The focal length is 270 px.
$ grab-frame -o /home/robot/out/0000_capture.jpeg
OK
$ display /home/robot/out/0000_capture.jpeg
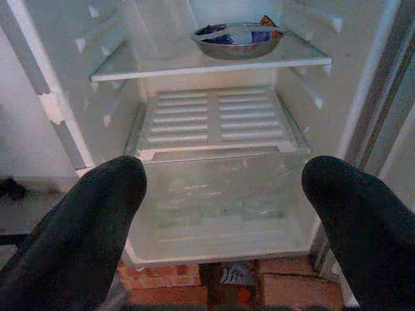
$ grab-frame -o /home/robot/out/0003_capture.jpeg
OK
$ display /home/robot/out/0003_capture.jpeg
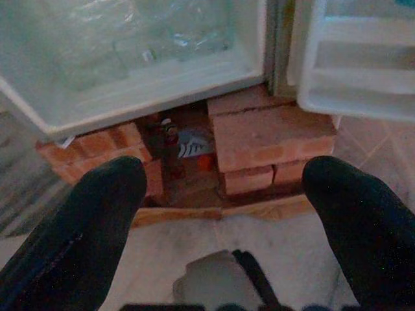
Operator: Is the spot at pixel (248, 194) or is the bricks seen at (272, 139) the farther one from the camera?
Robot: The spot at pixel (248, 194)
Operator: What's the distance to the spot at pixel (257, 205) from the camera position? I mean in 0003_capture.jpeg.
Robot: 50.8 cm
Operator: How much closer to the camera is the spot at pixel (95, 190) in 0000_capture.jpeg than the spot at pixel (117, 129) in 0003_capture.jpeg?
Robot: 43.6 cm
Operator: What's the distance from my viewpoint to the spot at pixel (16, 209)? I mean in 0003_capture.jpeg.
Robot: 66.5 cm
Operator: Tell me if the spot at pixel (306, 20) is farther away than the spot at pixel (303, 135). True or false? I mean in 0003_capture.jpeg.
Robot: False
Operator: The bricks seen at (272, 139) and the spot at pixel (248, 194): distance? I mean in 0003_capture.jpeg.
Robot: 14.2 cm
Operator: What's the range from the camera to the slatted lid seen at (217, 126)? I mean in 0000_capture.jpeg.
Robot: 53.2 cm
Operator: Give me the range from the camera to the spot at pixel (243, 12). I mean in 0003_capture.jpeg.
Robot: 43.4 cm
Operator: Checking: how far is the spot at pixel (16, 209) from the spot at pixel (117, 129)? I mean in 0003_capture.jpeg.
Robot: 38.9 cm
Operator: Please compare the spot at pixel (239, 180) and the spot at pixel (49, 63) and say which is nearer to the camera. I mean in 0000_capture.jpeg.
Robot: The spot at pixel (49, 63)
